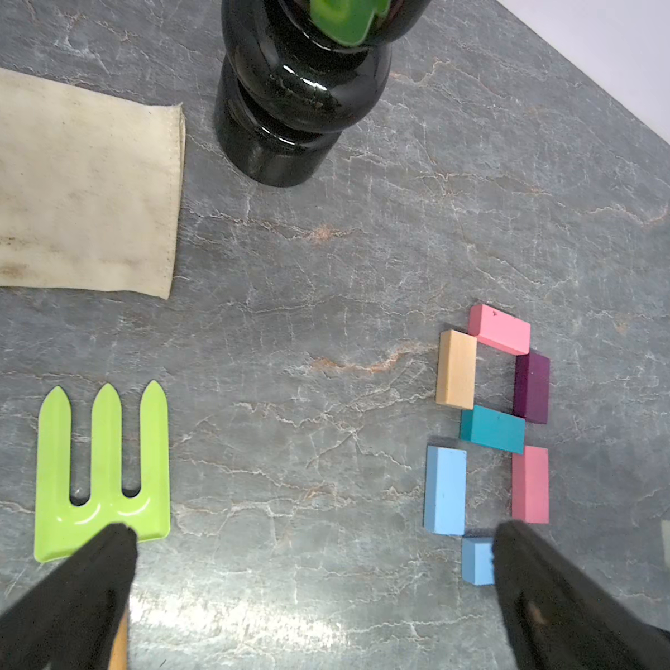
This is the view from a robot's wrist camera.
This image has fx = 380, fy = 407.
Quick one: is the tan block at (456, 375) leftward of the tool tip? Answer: no
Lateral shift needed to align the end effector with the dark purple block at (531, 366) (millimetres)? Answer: From here, 212 mm to the right.
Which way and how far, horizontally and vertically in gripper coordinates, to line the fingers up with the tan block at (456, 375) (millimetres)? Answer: The sideways and vertical offset from the gripper's axis to the tan block at (456, 375) is 128 mm to the right and 87 mm down.
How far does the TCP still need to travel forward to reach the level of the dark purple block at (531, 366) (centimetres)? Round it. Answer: Around 24 cm forward.
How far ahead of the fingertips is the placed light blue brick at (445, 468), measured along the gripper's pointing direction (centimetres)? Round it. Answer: Estimated 16 cm.
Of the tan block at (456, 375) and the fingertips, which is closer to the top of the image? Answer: The tan block at (456, 375) is nearer the top of the image than the fingertips.
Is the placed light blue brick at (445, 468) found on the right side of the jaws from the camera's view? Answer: yes
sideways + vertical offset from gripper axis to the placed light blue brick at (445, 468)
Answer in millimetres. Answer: You'd move 111 mm to the right and 139 mm down.
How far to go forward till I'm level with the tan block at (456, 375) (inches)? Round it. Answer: The tan block at (456, 375): 8 in.
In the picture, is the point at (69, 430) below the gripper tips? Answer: No.
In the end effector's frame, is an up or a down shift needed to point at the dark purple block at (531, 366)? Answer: In gripper coordinates, pointing straight at the dark purple block at (531, 366) requires the gripper to move down.
